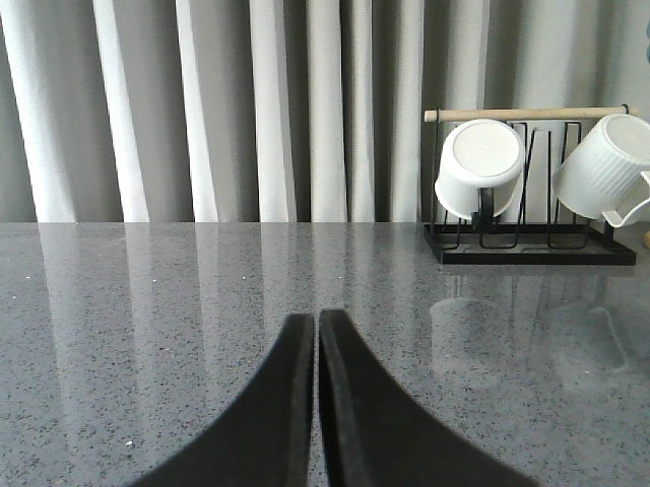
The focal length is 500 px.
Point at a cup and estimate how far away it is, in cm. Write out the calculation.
Position in the image: (481, 156)
Edge pixels: (462, 218), (494, 120)
Size in the image = √((494 - 462)² + (218 - 120)²) = 103 px
Physical size ≈ 11.7 cm
Depth = focal length · physical size / size in the image = 500 · 11.7 / 103 = 56.8 cm
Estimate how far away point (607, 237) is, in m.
0.64
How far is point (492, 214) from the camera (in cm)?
54.8
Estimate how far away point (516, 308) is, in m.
0.48
